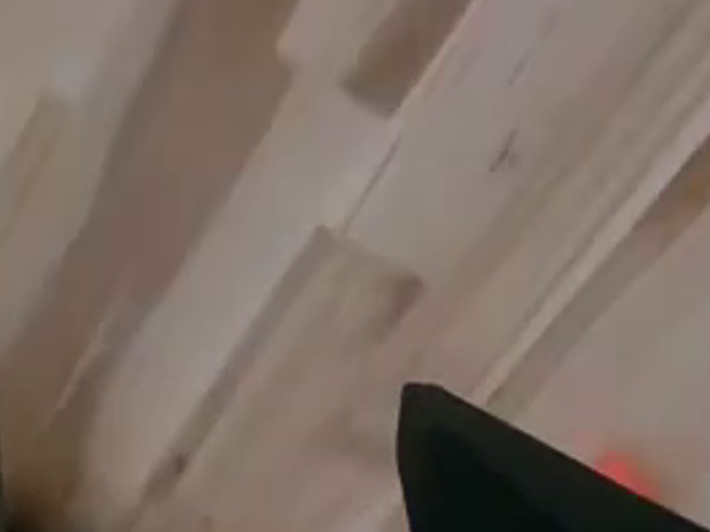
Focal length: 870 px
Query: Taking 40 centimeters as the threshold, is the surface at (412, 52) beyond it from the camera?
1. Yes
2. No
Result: 2
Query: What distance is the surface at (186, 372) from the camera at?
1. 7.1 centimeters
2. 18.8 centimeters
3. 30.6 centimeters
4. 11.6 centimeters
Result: 3
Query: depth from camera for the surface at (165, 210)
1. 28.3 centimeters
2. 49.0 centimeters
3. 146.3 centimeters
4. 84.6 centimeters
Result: 1
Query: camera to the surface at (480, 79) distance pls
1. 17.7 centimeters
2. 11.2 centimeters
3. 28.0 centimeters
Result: 3
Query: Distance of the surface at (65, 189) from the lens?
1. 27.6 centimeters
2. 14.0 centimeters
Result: 1
